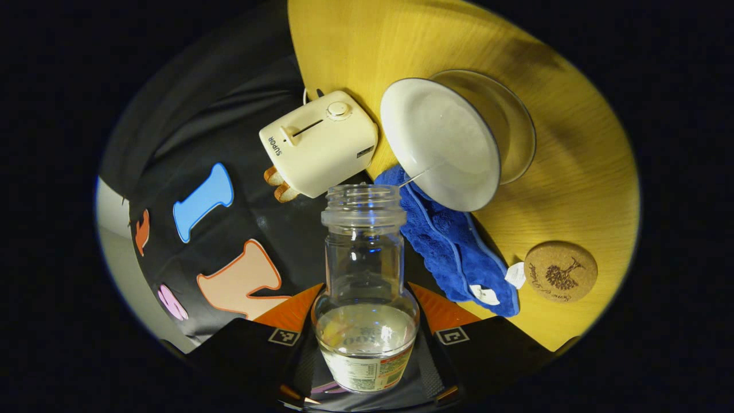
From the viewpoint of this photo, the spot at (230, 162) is 384 millimetres away.
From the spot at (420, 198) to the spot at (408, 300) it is 165 millimetres.
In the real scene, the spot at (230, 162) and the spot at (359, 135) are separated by 394 millimetres, point to point.
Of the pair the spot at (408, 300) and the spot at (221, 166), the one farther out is the spot at (221, 166).
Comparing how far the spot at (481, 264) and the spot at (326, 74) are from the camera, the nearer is the spot at (481, 264).
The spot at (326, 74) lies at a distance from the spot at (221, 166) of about 388 millimetres.
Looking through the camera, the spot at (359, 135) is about 239 millimetres away.
